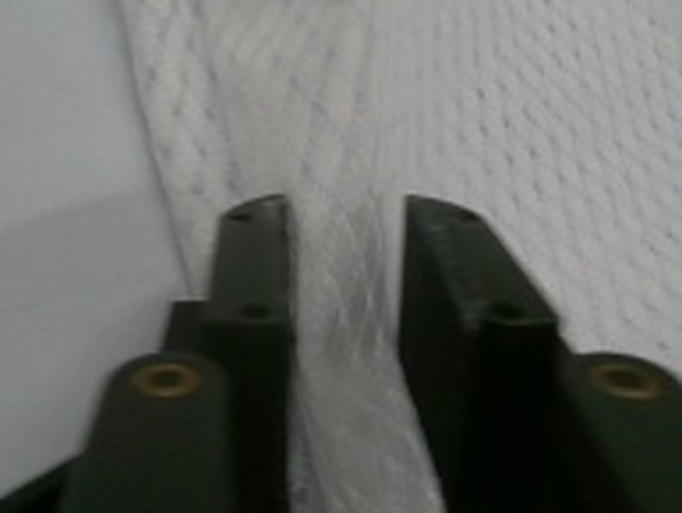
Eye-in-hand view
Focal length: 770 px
Tell me the distance between the camera and the surface at (65, 419). -> 0.102 m
Depth-wise, how much farther is the surface at (630, 298) than the surface at (97, 313)? -> 0.042 m
From where this photo was taken, how far away is the surface at (196, 192)? -> 0.107 m
So how far away from us is the surface at (44, 12) in this picture? -> 0.116 m
Please estimate how far the surface at (160, 90) lies from the surface at (630, 298). -> 0.093 m
What's the camera depth reading for the surface at (8, 65)? -> 0.115 m
What's the distance to the surface at (160, 90) from the camera position? -> 0.110 m
